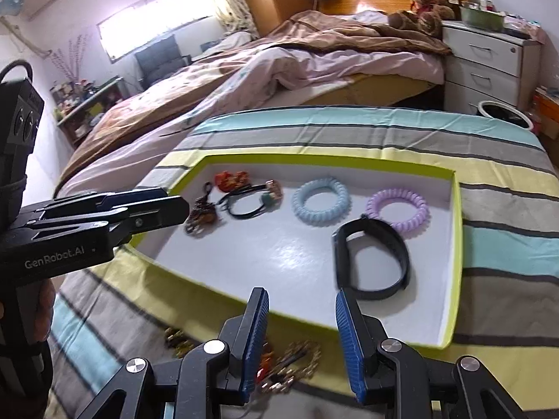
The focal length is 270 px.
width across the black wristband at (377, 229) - 5.2 centimeters
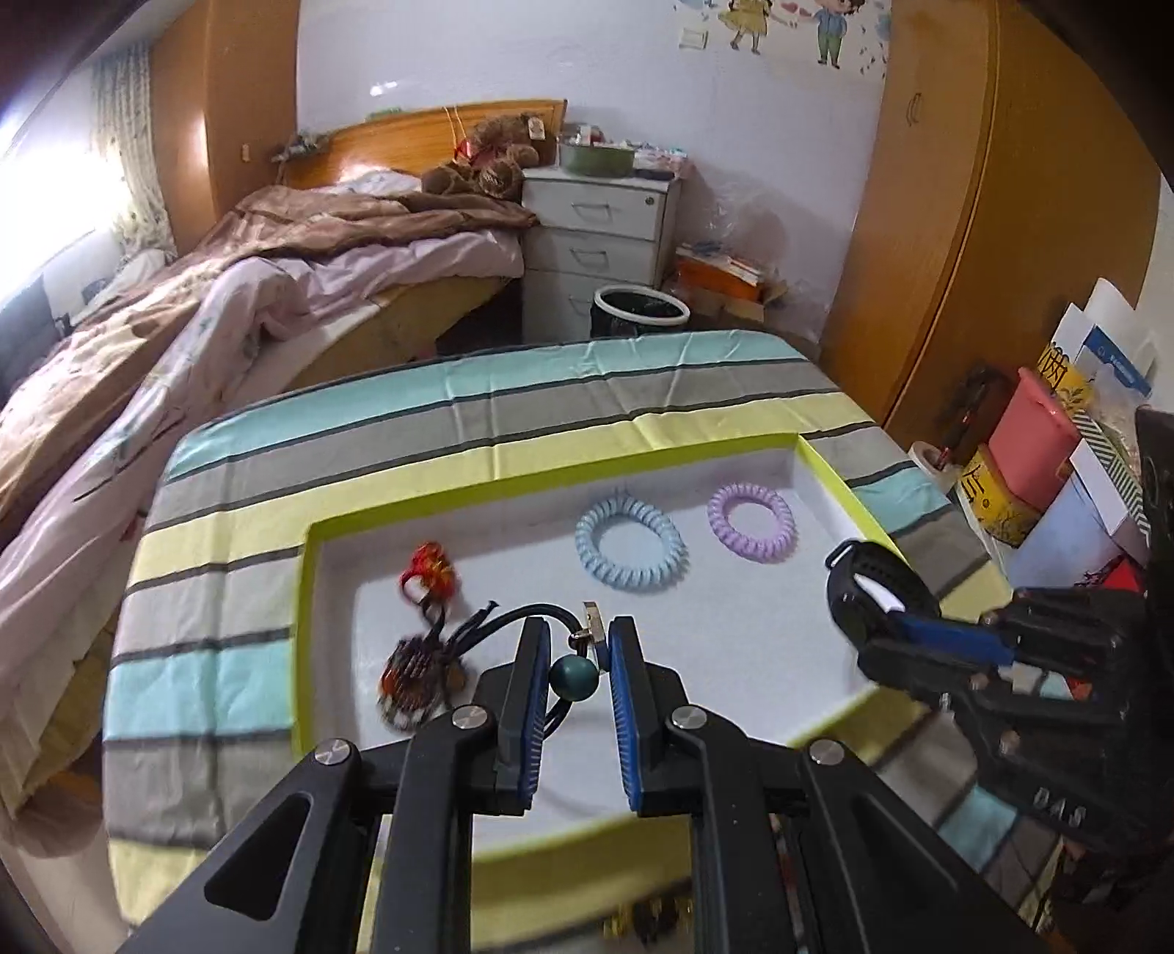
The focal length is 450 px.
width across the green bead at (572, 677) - 1.3 centimeters
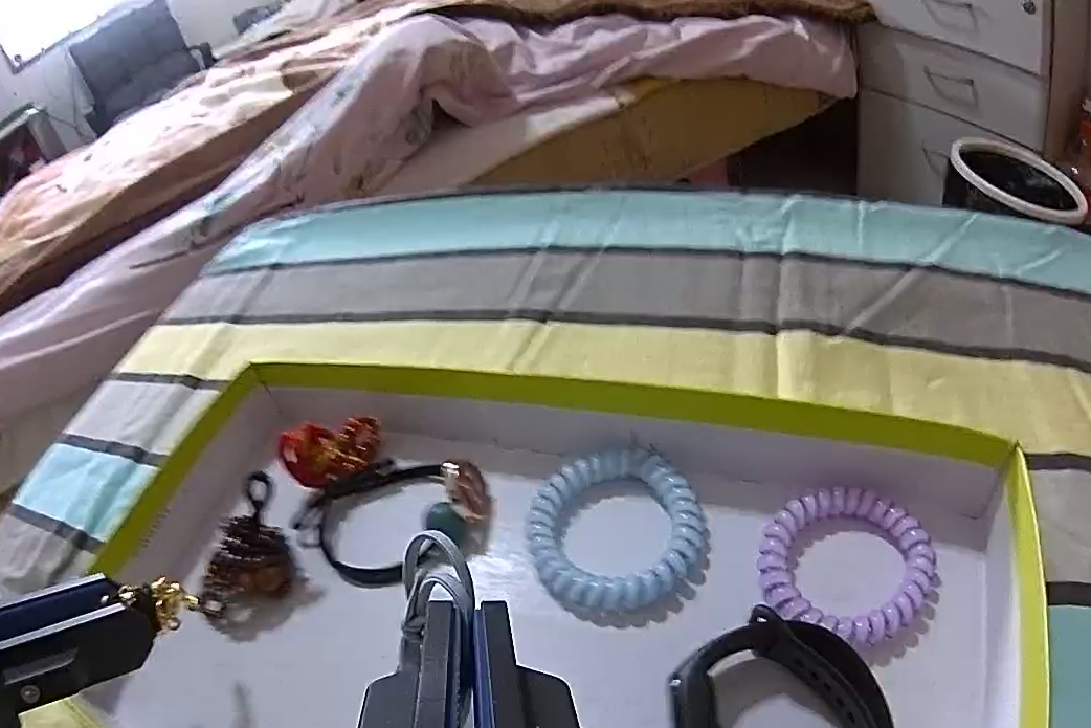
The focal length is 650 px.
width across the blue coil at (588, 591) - 5.1 centimeters
